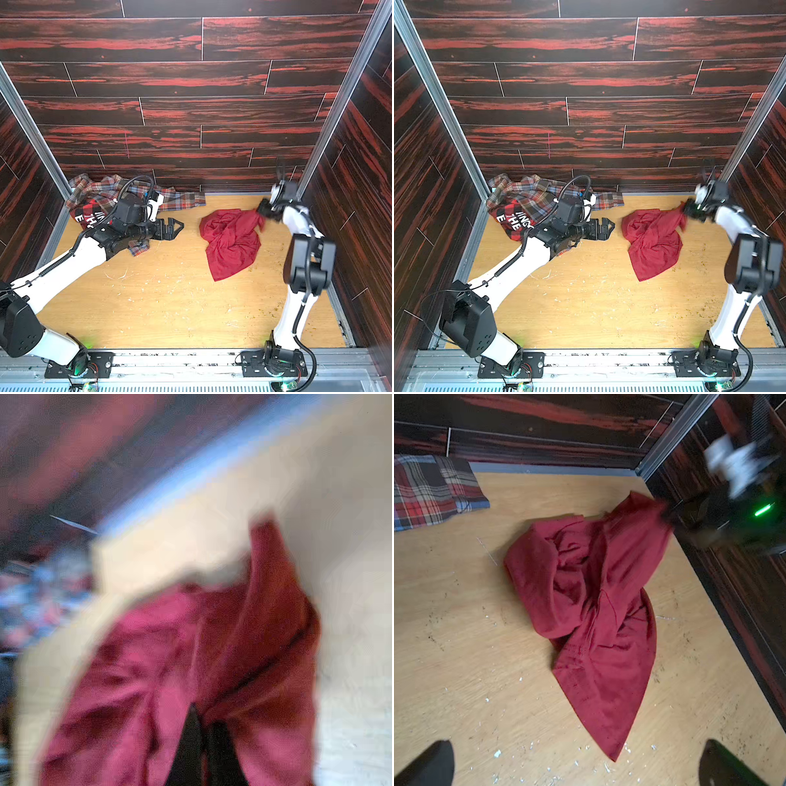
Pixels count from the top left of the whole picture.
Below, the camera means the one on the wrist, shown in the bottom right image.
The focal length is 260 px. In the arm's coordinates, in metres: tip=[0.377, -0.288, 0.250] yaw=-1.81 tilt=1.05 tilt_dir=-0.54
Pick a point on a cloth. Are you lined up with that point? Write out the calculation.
Cloth: at (592, 614)
Spot straight below the gripper: (463, 760)
Error right in the picture ≈ 0.141 m
Error up in the picture ≈ 0.176 m
Picture right, in the arm's axes = (cos(yaw), sin(yaw)) = (cos(-1.81), sin(-1.81)) = (-0.237, -0.972)
Picture up, in the arm's axes = (-sin(yaw), cos(yaw)) = (0.972, -0.237)
Move = error right × picture right + error up × picture up = 0.141 × (-0.237, -0.972) + 0.176 × (0.972, -0.237) = (0.138, -0.179) m
New position = tip + move = (0.377, -0.288) + (0.138, -0.179) = (0.515, -0.467) m
Distance to move = √(0.138² + (-0.179)²) = 0.226 m
Lined up (within 0.02 m)? 0.226 ≥ 0.02, so no
